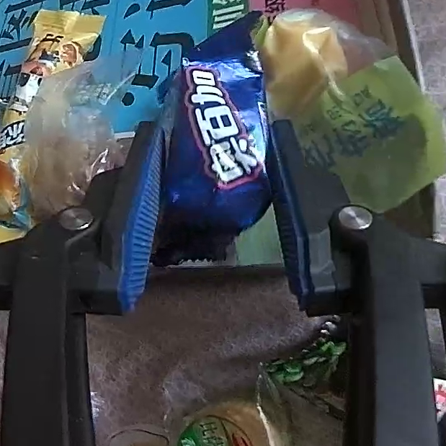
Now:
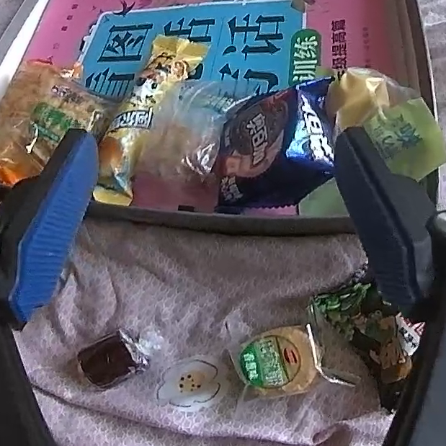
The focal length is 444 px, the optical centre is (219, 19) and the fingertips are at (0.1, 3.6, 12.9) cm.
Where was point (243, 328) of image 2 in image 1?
[190, 389]
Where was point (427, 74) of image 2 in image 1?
[398, 5]
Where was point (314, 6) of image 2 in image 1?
out of view
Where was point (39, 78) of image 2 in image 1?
out of view
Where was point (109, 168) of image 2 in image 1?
[5, 202]
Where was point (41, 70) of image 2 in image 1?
out of view
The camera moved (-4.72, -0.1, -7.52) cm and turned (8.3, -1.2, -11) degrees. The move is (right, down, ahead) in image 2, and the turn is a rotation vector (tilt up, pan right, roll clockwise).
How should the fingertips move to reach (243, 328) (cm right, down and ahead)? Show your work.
Same point in image 1: (190, 389)
Lens distortion: too large to triangulate
Depth by eye ≈ 17.1 cm
Right of the camera ≈ 1.1 cm
Down from the camera ≈ 14.5 cm
From the fingertips = (right, down, depth) - fingertips = (1.1, 14.5, 17.1) - (0.1, 3.6, 12.9) = (1.0, 10.9, 4.2) cm
If I closed now, would that point be between the fingertips? no
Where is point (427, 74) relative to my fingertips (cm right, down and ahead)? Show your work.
Same point in image 1: (398, 5)
Lens distortion: too large to triangulate
Depth by eye ≈ 20.9 cm
Right of the camera ≈ 10.7 cm
Down from the camera ≈ 2.8 cm
From the fingertips = (right, down, depth) - fingertips = (10.7, 2.8, 20.9) - (0.1, 3.6, 12.9) = (10.6, -0.8, 8.0) cm
If I closed now, would that point be between the fingertips? no
